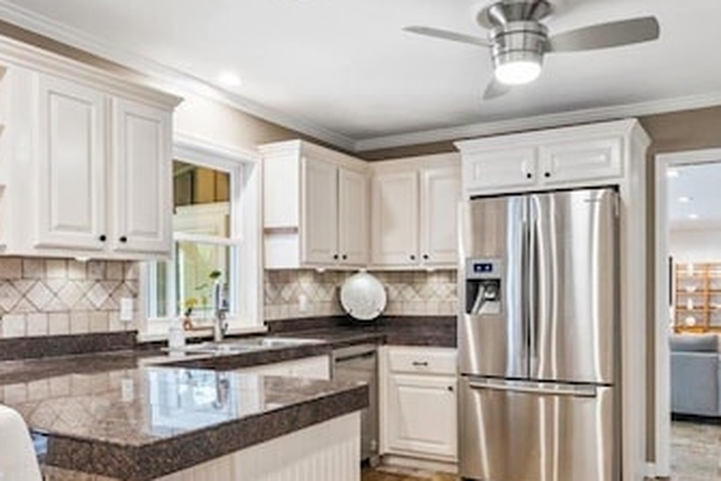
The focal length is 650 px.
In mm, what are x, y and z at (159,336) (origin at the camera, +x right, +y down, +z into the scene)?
(-1099, 532, 3545)

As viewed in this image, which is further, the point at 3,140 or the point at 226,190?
the point at 226,190

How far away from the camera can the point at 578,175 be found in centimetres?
388

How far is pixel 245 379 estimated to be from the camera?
6.86 ft

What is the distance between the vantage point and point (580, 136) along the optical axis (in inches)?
153

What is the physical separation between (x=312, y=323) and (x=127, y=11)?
8.29ft

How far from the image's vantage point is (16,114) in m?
2.64

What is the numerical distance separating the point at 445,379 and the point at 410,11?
94.6 inches

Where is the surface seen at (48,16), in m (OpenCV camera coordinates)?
(-1.39, -0.99, 3.01)

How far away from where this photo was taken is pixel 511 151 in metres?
4.09

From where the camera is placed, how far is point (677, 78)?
3840 mm

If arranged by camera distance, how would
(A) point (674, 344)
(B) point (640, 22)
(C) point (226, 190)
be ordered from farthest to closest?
(A) point (674, 344) → (C) point (226, 190) → (B) point (640, 22)

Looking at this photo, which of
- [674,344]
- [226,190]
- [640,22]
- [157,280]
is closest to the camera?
[640,22]

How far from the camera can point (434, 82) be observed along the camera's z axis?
13.0 feet

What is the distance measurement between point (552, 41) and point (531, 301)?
160 centimetres

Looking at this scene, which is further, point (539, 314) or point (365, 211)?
point (365, 211)

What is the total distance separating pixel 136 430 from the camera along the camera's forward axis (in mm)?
1322

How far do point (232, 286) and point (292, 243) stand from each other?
0.49 metres

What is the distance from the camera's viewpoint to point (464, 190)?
424 centimetres

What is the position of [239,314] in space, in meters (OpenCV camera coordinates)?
(-0.79, 0.49, 4.24)

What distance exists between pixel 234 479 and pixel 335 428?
0.43 metres

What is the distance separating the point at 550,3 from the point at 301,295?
268 centimetres

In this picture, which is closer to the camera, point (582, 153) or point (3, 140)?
point (3, 140)
